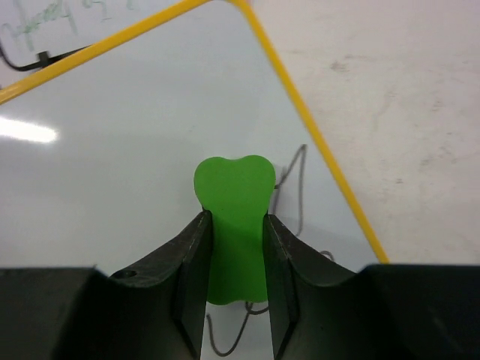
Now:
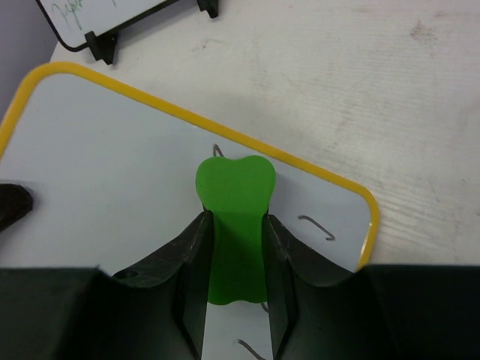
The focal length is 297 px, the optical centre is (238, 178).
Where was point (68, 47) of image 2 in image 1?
[15, 67]
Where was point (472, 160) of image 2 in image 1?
[386, 147]
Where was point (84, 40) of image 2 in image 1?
[34, 60]
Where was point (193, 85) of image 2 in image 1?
[151, 103]
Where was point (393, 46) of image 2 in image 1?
[320, 74]
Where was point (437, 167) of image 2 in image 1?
[364, 153]
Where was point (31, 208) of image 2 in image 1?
moved
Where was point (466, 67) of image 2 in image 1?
[371, 88]
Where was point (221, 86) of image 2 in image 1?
[179, 103]
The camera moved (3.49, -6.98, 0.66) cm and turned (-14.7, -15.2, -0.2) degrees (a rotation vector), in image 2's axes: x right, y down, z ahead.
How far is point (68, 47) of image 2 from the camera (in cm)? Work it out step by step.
Same point in image 1: (15, 67)
Lens distortion: small
Corrected for the turn = (15, 67) rotated by (14.7, 15.2, 0.2) degrees = (101, -6)
Disparity in y = -6 - 47 = -53 px
Pixels from centre = -6 - 178 = -184 px
Depth = (focal length * move down - pixels from centre * move ahead) / disparity = (297 * (-6.98) - (-184) * 0.66) / (-53) = (-2073.06 - (-121.44)) / (-53) = -1951.62 / (-53) = 36.8 cm
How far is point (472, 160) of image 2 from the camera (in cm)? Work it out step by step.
Same point in image 1: (386, 147)
Lens distortion: small
Corrected for the turn = (386, 147) rotated by (14.7, 15.2, 0.2) degrees = (520, 51)
Disparity in y = 51 - 160 = -109 px
Pixels from centre = 51 - 178 = -127 px
Depth = (focal length * move down - pixels from centre * move ahead) / disparity = (297 * (-6.98) - (-127) * 0.66) / (-109) = (-2073.06 - (-83.82)) / (-109) = -1989.24 / (-109) = 18.2 cm
